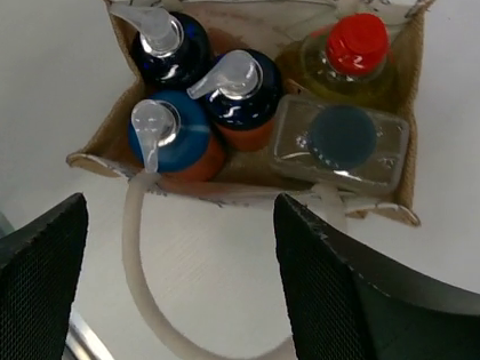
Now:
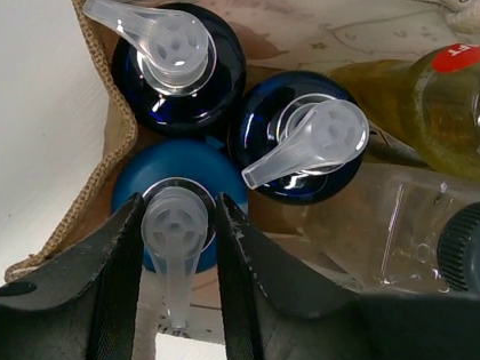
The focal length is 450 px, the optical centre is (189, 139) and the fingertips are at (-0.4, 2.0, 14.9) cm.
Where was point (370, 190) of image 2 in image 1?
[277, 112]
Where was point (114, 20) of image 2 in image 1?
[127, 14]
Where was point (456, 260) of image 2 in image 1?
[310, 137]
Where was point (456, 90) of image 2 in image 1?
[316, 47]
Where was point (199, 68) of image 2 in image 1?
[171, 40]
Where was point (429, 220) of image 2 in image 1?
[302, 119]
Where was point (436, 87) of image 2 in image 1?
[309, 47]
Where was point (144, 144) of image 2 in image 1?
[148, 93]
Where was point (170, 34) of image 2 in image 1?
[154, 20]
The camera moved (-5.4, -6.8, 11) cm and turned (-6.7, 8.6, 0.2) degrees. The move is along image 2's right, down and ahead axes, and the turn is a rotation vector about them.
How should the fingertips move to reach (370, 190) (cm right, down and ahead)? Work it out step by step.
In image 1: (277, 112)
Lens distortion: small
Without the rotation = (277, 112) rotated by (6.7, -8.6, -0.2) degrees = (209, 59)
Shift in x = 209 - 370 = -161 px
Pixels from centre = 209 - 189 = 20 px
Depth = (focal length × move right - pixels from centre × move ahead) / shift = (450 × (-5.4) - 20 × 11) / (-161) = (-2430 - 220) / (-161) = -2650 / (-161) = 16.5 cm
Right of the camera = (x - centre x) × depth / focal length = (370 - 189) × 16.5 / 450 = 6.6 cm
Down from the camera = (y - centre y) × depth / focal length = (190 - 139) × 16.5 / 450 = 1.9 cm
Offset = (right, down, depth) - fingertips = (6.6, 1.9, 16.5) - (-0.4, 2.0, 14.9) = (7.0, -0.1, 1.6) cm
Would the fingertips close on that exact spot? no
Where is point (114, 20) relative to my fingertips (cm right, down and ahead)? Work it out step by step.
In image 1: (127, 14)
Lens distortion: small
Without the rotation = (127, 14) rotated by (6.7, -8.6, -0.2) degrees = (51, -50)
Shift in y = -50 - 20 = -70 px
Pixels from centre = -50 - 139 = -189 px
Depth = (focal length × move down - pixels from centre × move ahead) / shift = (450 × (-6.8) - (-189) × 11) / (-70) = (-3060 - (-2079)) / (-70) = -981 / (-70) = 14.0 cm
Right of the camera = (x - centre x) × depth / focal length = (114 - 189) × 14.0 / 450 = -2.3 cm
Down from the camera = (y - centre y) × depth / focal length = (20 - 139) × 14.0 / 450 = -3.7 cm
Offset = (right, down, depth) - fingertips = (-2.3, -3.7, 14.0) - (-0.4, 2.0, 14.9) = (-1.9, -5.7, -0.9) cm
Would the fingertips close on that exact spot? no
